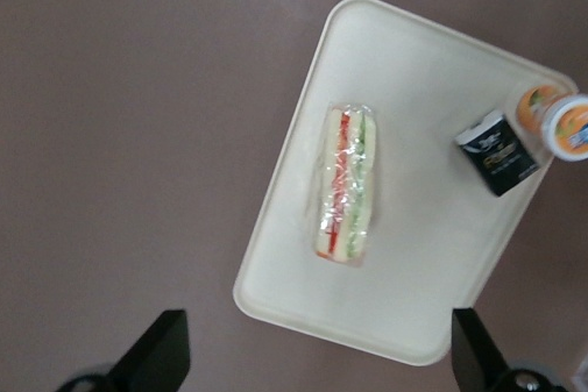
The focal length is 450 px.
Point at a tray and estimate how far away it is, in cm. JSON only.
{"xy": [429, 79], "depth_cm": 44.3}
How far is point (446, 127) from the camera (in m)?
0.458
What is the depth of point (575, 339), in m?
0.544
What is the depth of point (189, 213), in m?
0.492
